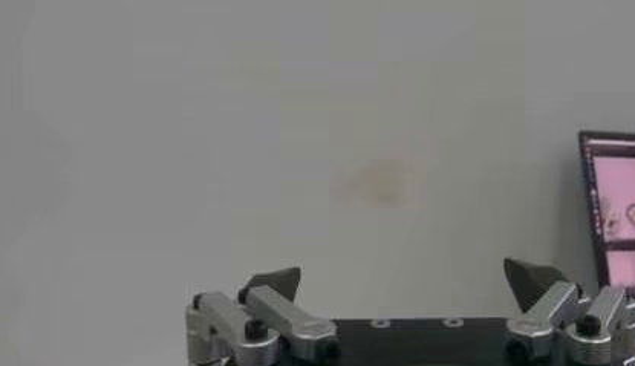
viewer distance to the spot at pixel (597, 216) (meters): 0.648
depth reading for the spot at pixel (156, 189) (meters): 0.707
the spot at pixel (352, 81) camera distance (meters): 0.709
